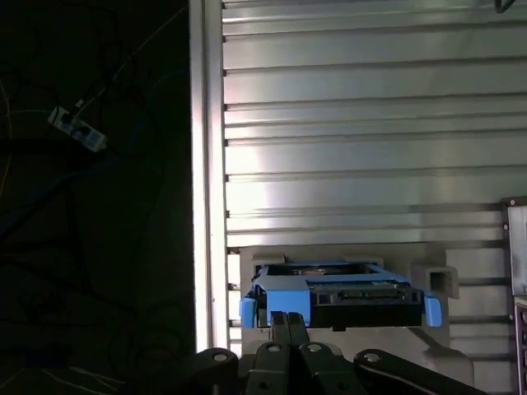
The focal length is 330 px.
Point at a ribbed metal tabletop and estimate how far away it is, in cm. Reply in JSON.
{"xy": [354, 132], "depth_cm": 35.7}
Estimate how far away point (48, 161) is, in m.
1.21
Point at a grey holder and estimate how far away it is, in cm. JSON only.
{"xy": [434, 279], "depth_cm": 32.7}
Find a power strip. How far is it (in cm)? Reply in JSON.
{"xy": [76, 128], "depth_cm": 121.1}
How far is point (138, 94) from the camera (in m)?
1.22
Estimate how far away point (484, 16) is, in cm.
35.5
